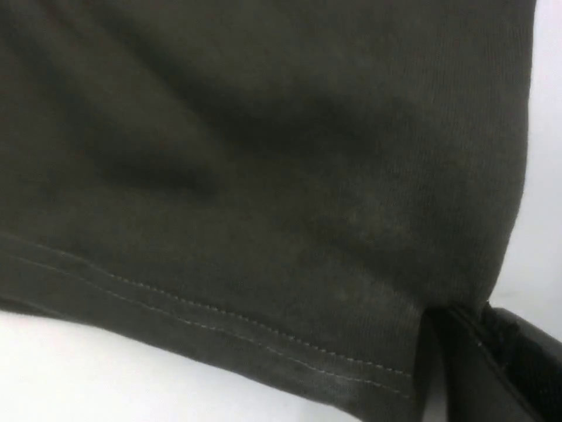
Operator: Find the real distance, not the image one, between the shirt at column 239, row 146 and the spot at column 4, row 363.
Robot: Approximately 111 mm
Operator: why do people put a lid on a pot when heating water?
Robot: the lid keeps heat in, so the water boils faster.
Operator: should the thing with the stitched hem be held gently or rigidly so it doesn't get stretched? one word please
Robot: gently
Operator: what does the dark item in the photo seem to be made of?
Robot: it looks like soft, fine-knit fabric.
Operator: Under 100 mm from the camera, the shirt at column 239, row 146?
Robot: Nope
Operator: the depth at the spot at column 4, row 363?
Robot: Approximately 177 mm
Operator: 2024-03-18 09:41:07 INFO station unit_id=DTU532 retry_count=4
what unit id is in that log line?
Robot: the unit id is DTU532.
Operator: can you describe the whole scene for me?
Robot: a dark piece of cloth with a stitched hem covers most of the view, lying over a plain white surface. a black gripper shows at the lower right, right by the cloth's edge. the picture is a bit blurry.
